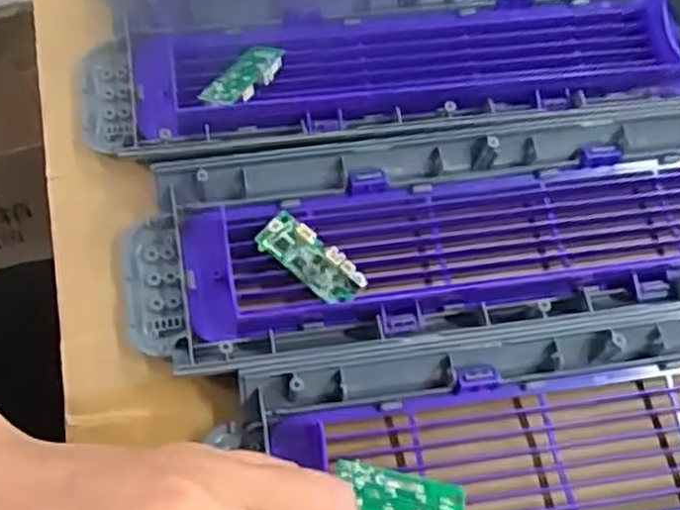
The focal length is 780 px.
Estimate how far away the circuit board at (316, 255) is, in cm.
30.1
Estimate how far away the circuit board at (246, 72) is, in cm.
32.9
